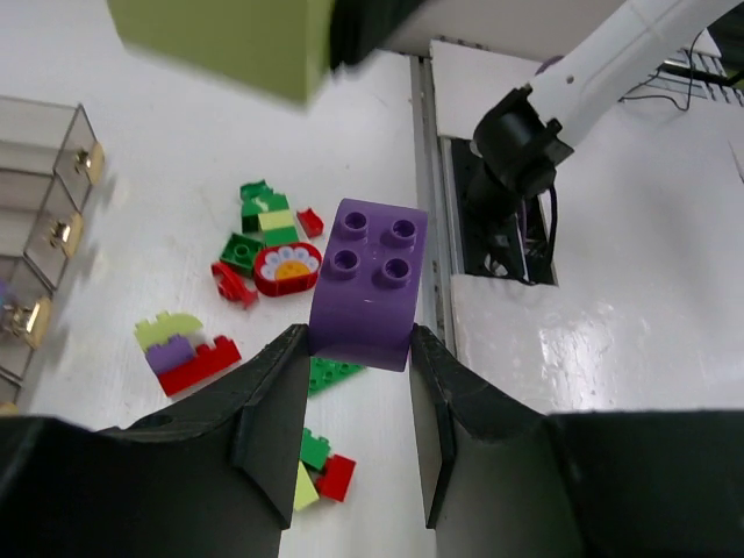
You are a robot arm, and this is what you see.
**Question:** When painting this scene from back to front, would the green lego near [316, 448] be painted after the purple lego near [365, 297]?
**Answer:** no

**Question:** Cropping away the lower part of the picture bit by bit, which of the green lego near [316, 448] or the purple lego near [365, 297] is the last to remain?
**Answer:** the purple lego

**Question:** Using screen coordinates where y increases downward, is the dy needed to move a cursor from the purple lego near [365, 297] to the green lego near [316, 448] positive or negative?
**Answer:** positive

